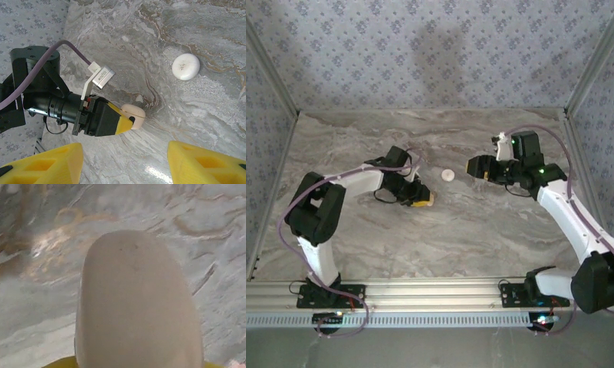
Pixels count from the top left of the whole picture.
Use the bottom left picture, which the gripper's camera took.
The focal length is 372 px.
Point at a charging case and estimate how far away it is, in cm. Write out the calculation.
Location: (138, 326)
Edge pixels: (74, 354), (202, 345)
Apparent size = √((202 - 74)² + (354 - 345)²) = 128 px
True size ≈ 2.3 cm
Depth = focal length · true size / apparent size = 372 · 2.3 / 128 = 6.7 cm
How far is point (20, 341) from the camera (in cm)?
12.4
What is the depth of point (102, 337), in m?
0.062
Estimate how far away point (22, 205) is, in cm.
10.7
